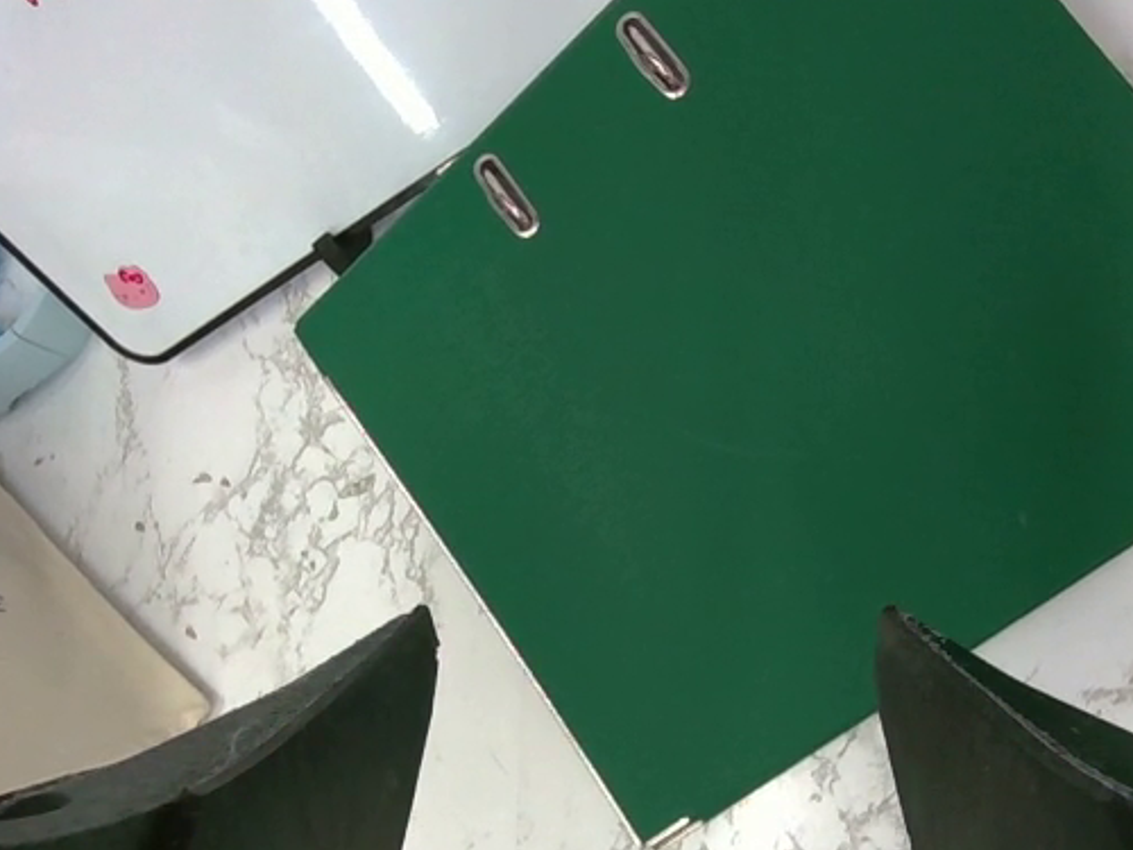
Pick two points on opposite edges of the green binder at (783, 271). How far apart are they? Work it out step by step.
Real span ≈ 27.9 cm
Endpoints: (606, 11), (1019, 616)
Span in the image = √((1019 − 606)² + (616 − 11)²) = 733 px
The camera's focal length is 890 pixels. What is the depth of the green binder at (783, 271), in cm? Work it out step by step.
Distance from the camera = focal length × real span ÷ span in the image = 890 × 27.9 ÷ 733 = 33.9 cm
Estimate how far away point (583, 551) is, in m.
0.367
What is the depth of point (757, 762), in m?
0.350
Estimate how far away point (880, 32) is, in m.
0.317
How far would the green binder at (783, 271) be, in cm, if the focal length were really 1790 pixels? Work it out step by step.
Distance from the camera = focal length × real span ÷ span in the image = 1790 × 27.9 ÷ 733 = 68.1 cm
